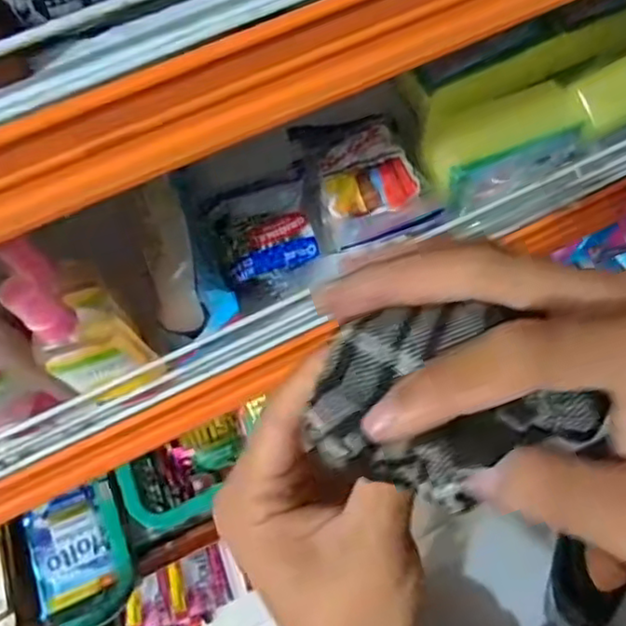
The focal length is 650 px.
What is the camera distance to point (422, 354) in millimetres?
188

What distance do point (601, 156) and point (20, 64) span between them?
0.352m

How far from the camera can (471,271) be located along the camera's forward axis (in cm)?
19.9

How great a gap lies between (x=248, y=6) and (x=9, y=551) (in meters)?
0.564

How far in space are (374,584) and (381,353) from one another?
0.089 meters

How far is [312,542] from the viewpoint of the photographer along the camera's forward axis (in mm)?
233

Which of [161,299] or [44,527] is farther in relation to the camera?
[44,527]

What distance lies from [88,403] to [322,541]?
23.2 centimetres

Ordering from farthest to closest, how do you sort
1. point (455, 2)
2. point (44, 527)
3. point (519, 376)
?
point (44, 527) > point (455, 2) > point (519, 376)

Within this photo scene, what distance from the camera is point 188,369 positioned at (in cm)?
42.2

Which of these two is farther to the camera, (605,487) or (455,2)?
(455,2)

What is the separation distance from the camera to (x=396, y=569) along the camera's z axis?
226 millimetres

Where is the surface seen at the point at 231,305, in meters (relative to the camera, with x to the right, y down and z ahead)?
(-0.050, -0.006, 0.407)

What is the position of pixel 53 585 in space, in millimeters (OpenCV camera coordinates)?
(-223, 234, 601)

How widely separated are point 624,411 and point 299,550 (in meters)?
0.120

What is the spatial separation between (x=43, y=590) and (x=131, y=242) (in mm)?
348

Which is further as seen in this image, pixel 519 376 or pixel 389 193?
pixel 389 193

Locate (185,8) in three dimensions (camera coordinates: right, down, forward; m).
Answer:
(-0.043, -0.104, 0.216)

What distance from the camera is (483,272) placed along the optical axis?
0.652 ft

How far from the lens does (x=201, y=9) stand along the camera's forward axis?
0.716 feet

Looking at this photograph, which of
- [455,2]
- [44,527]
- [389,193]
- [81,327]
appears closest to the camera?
[455,2]

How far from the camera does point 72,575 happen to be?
60.8cm

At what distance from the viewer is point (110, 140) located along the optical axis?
249 millimetres
